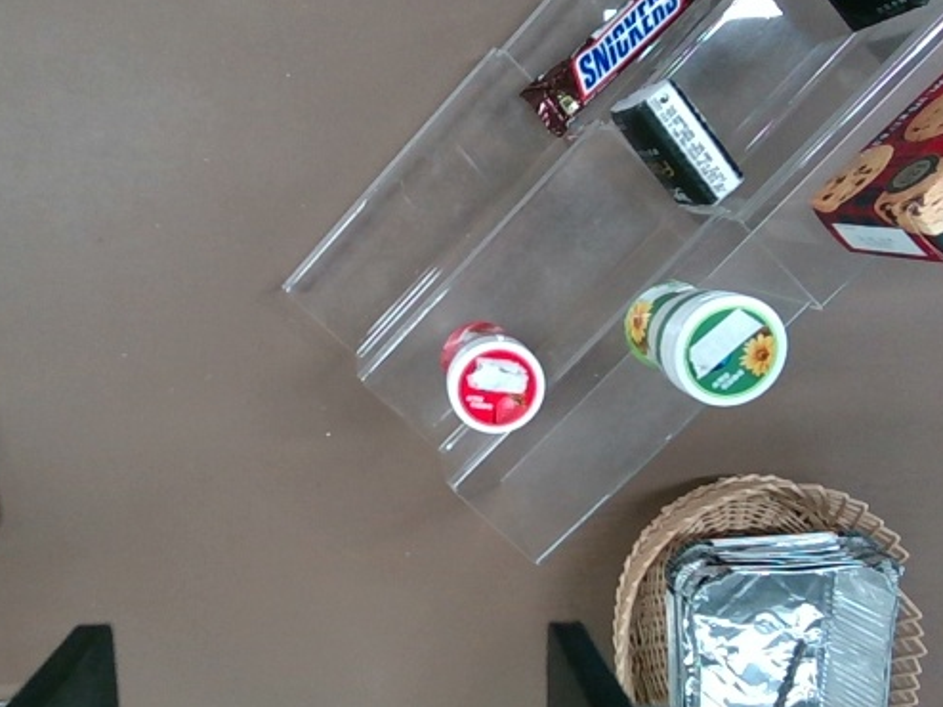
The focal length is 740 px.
If the image's left-right axis were kept as is, which side of the red-lidded bottle at (493,379) would the green gum at (712,342) be on: right or left? -> Right
If the red-lidded bottle at (493,379) slid steadily rightward across the picture while the green gum at (712,342) stayed put, would their side-to-side gap shrink at first? -> Yes
